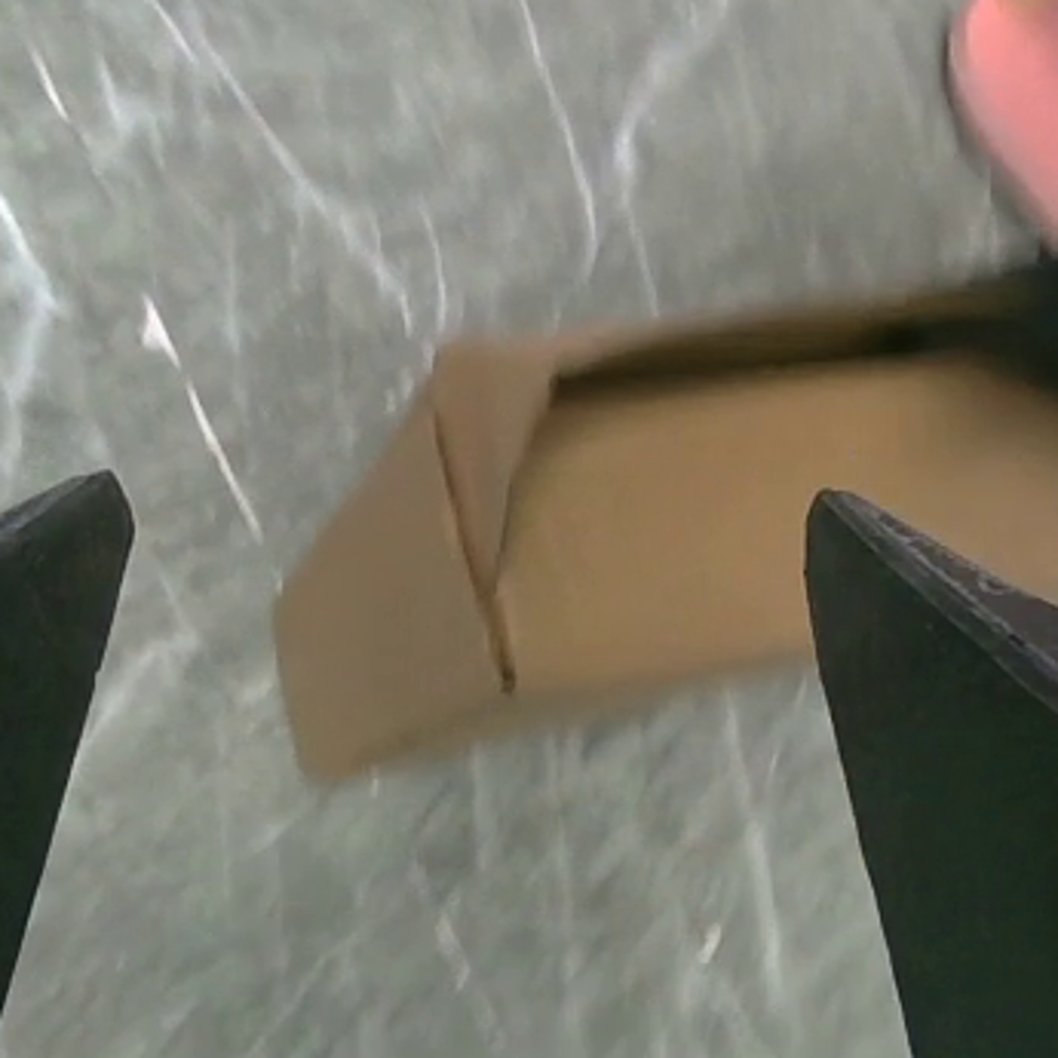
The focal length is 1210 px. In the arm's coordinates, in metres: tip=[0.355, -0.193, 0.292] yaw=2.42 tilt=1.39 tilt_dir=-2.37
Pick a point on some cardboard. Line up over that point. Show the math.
Cardboard: pixel (568, 538)
Going straight down, the gripper lands at: (166, 810)
Gap right in the picture: about 0.053 m
Gap up in the picture: about 0.033 m
Picture right, in the arm's axes = (cos(yaw), sin(yaw)) = (cos(2.42), sin(2.42)) = (-0.751, 0.661)
Picture up, in the arm's axes = (-sin(yaw), cos(yaw)) = (-0.661, -0.751)
Move = gap right * picture right + gap up * picture up = 0.053 * (-0.751, 0.661) + 0.033 * (-0.661, -0.751) = (-0.062, 0.010) m
Goal = tip + move = (0.355, -0.193) + (-0.062, 0.010) = (0.293, -0.183) m
Distance to move = sqrt((-0.062)^2 + 0.010^2) = 0.063 m
Lined up to begin with (within 0.02 m)? 0.063 >= 0.02, so no
